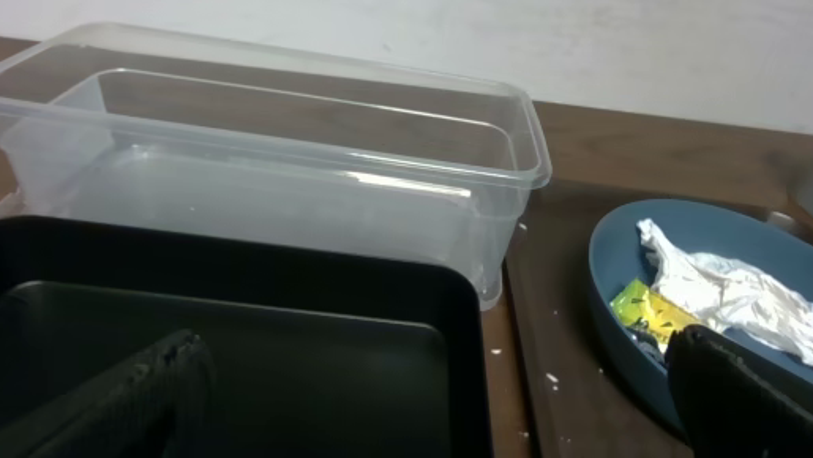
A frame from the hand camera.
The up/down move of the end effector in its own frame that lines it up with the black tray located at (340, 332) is 0.14m down.
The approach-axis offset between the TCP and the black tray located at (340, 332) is 0.15m.
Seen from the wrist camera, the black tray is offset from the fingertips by 0.05m left.
